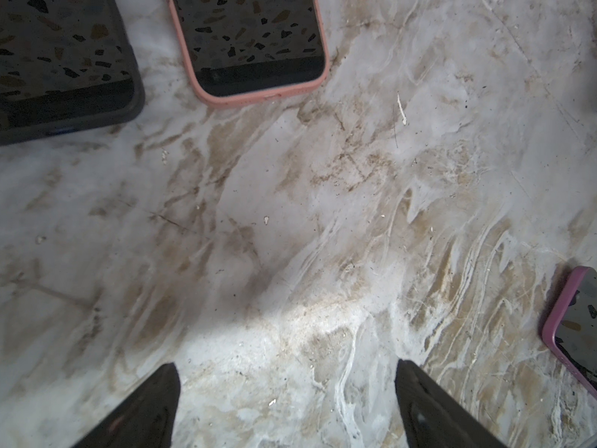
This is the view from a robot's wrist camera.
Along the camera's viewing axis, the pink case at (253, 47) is 5 in out.
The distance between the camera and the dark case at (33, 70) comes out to 4 in.
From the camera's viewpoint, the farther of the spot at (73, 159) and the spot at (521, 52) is the spot at (521, 52).
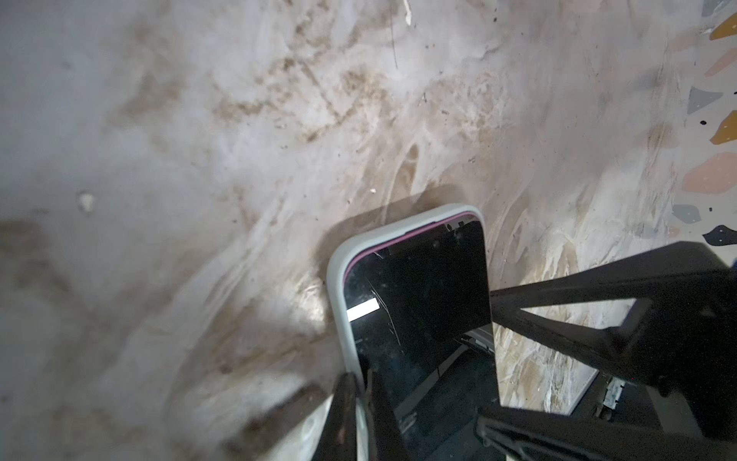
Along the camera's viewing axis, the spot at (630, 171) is 10 in out.
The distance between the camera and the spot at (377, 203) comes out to 4 in.
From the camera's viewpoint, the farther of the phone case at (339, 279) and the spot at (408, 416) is the spot at (408, 416).
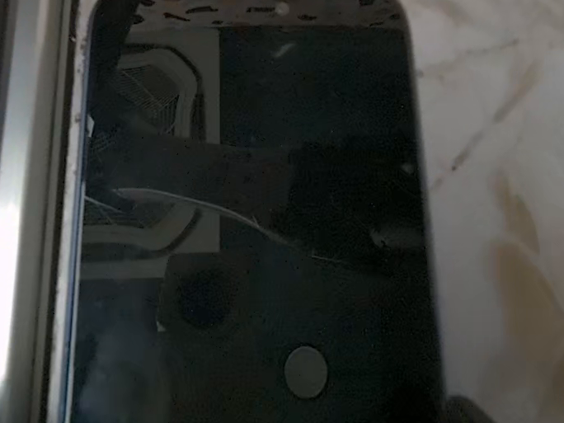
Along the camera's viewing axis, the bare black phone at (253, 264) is 4 in out.
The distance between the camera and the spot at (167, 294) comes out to 4 in.
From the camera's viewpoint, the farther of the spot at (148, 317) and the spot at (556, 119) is the spot at (556, 119).
